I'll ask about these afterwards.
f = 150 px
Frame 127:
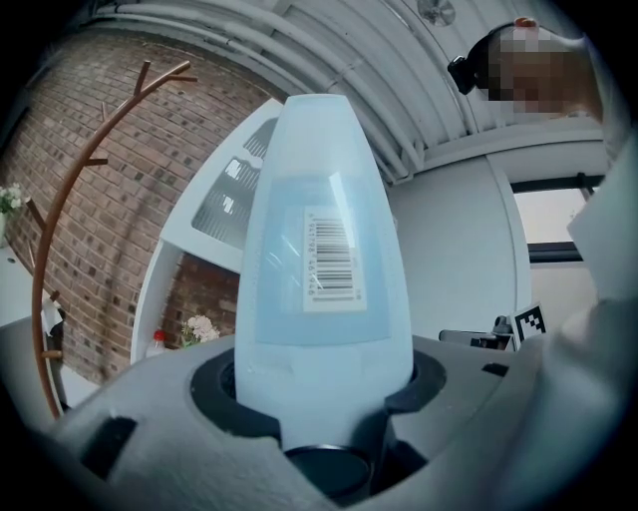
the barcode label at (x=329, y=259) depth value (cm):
6.8
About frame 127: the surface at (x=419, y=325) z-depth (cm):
94.1
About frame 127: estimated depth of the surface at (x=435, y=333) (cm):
84.0
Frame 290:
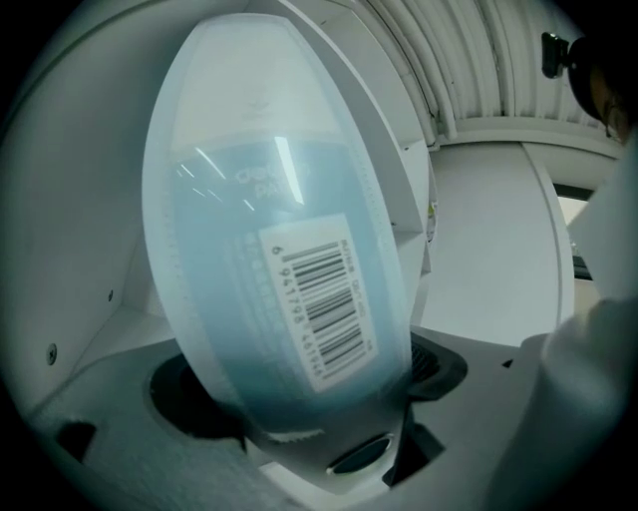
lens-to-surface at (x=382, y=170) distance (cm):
16.5
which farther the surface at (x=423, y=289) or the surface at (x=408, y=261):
surface at (x=423, y=289)
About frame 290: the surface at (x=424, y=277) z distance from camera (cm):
45.7
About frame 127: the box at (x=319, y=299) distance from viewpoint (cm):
6.2
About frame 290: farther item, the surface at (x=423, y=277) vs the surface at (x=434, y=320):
surface at (x=434, y=320)
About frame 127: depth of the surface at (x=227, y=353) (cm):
6.1
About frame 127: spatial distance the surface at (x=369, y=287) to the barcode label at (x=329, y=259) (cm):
2.2
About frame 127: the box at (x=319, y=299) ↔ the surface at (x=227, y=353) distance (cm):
5.6
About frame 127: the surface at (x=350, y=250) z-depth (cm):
7.0
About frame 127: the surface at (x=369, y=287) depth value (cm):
6.5
